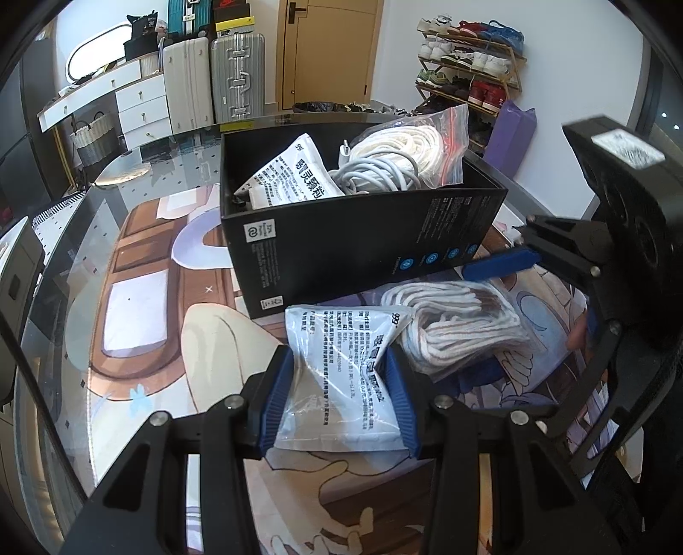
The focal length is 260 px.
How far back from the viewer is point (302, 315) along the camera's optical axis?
0.439ft

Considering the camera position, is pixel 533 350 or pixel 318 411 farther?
pixel 533 350

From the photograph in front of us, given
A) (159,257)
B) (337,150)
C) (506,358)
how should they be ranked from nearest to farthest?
1. (506,358)
2. (159,257)
3. (337,150)

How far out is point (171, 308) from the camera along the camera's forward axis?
5.76 inches

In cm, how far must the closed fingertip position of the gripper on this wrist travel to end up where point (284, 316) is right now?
4.3

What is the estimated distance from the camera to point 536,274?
0.206 m

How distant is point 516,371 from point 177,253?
263 millimetres

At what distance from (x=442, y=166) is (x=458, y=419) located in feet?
0.484

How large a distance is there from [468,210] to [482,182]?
0.122 ft

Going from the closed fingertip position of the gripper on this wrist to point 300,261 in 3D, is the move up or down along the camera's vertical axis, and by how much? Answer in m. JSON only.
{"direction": "up", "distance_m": 0.046}

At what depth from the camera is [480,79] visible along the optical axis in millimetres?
966

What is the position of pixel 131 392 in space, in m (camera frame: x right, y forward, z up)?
(-0.121, 0.106, -0.063)

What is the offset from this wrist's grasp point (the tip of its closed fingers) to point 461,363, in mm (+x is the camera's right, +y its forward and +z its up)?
(69, 1, -10)

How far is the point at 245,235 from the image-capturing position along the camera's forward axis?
0.103 meters

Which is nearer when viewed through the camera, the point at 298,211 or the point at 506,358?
the point at 298,211

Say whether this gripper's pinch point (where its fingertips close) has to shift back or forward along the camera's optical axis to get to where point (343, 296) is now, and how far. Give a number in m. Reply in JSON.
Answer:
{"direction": "forward", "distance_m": 0.035}

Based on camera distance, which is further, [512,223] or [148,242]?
[512,223]

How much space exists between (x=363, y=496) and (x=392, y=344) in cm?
7.7

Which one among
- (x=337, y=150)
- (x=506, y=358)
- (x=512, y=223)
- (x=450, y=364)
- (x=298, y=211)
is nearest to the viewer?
(x=298, y=211)

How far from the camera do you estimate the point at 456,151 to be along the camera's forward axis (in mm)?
143

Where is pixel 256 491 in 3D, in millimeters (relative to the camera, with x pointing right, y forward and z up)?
(-39, 90, -97)

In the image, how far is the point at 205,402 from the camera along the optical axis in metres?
0.114

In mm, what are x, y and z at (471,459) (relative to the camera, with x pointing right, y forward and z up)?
(34, 50, -45)

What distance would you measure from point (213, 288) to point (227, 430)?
118 millimetres

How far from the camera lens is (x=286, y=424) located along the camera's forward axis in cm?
10.8

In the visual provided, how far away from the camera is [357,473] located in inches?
3.99

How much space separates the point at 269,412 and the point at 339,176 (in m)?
0.131
